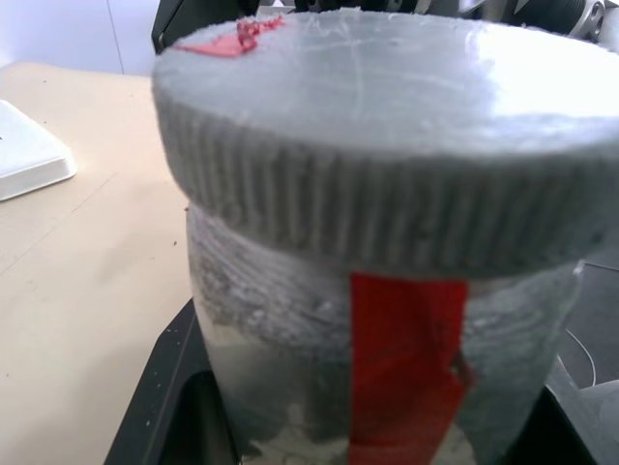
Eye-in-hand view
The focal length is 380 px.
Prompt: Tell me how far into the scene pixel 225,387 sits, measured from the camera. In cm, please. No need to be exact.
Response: 6 cm

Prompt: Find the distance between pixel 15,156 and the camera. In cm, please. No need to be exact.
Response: 28 cm

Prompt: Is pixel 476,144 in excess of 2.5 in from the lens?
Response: no

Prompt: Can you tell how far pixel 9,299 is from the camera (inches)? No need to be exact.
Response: 8 in

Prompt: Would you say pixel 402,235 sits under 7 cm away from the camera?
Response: yes

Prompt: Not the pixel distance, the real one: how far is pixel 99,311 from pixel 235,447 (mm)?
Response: 162 mm

